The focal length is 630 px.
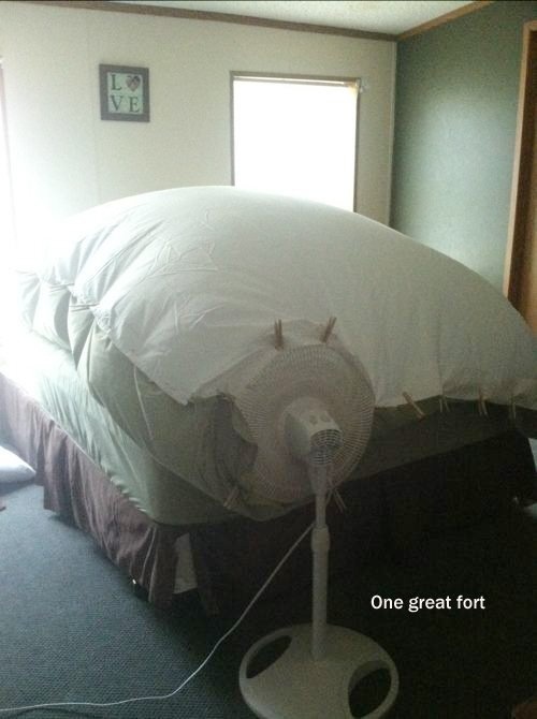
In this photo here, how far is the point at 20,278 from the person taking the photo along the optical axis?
85.8 inches

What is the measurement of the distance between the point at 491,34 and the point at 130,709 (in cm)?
357

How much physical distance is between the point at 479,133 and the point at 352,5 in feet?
3.23

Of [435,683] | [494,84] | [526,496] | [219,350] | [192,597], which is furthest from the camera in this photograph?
[494,84]

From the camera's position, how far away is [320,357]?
123cm

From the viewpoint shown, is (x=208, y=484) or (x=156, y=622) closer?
(x=208, y=484)

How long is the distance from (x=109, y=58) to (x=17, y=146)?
0.69m

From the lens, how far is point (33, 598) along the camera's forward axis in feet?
5.89

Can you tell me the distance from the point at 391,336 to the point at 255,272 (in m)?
0.36

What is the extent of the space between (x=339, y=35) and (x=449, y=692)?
3.71 m

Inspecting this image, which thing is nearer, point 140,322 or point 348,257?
point 140,322

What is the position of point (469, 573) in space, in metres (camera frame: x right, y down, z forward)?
(0.59, 0.63, 1.86)

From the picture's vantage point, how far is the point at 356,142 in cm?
414

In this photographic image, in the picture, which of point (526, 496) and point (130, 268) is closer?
point (130, 268)

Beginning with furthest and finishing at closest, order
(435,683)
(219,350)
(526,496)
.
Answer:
(526,496), (435,683), (219,350)

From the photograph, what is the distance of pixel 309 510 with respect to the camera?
171cm

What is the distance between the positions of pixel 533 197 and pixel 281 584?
2.62 m

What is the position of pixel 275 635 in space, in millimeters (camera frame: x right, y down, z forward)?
(17, 684, 1567)

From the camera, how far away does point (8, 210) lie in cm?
325

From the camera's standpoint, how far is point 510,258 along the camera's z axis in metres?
3.48

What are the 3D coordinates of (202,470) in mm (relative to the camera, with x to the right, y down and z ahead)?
(-132, 222, 1268)

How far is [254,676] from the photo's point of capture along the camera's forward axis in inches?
58.1

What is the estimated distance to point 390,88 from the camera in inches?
165
